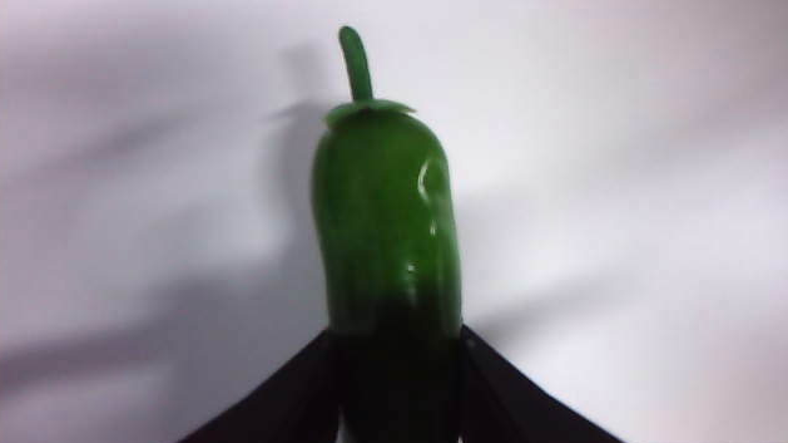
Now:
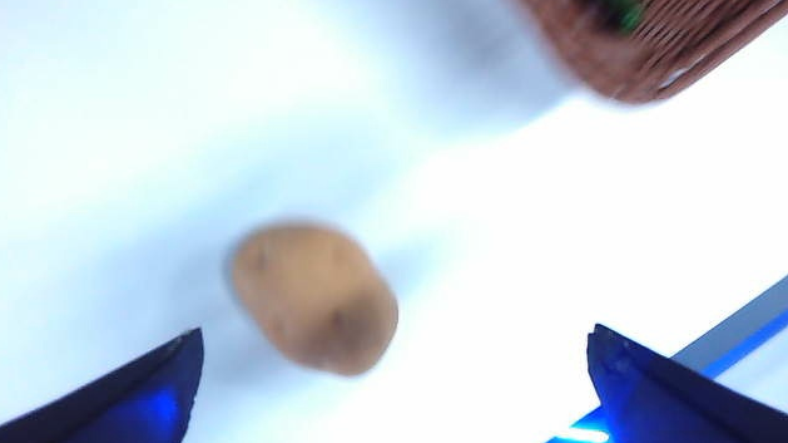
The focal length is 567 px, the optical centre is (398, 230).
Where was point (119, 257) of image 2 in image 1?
out of view
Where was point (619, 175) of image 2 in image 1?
out of view
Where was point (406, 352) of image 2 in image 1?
out of view
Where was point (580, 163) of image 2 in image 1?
out of view
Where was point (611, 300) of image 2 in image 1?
out of view
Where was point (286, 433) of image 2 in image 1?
out of view
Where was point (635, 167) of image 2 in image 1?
out of view
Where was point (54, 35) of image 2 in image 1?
out of view
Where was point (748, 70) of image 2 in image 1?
out of view
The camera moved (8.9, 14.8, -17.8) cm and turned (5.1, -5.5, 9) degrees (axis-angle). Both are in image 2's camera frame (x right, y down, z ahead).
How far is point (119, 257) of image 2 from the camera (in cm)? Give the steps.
In image 1: out of view, so can't triangulate
Estimated depth ≈ 30.6 cm
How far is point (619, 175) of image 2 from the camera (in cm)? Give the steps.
In image 1: out of view, so can't triangulate
Estimated depth ≈ 35.1 cm
